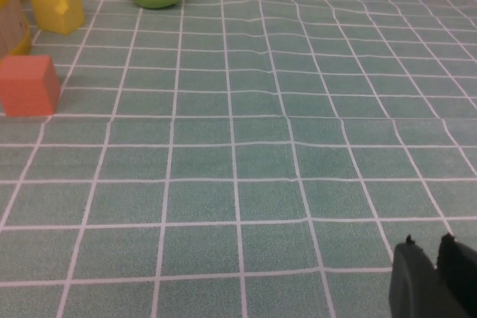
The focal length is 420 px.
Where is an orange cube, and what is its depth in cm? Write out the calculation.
Location: (26, 77)
Edges: (26, 56), (28, 116)
Size in the image = sqrt((28 - 26)^2 + (116 - 56)^2) = 60 px
Actual size ≈ 4.8 cm
Distance = focal length * actual size / size in the image = 420 * 4.8 / 60 = 33.6 cm
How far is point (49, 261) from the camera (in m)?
0.24
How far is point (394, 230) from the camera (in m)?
0.28
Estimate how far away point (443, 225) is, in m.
0.28
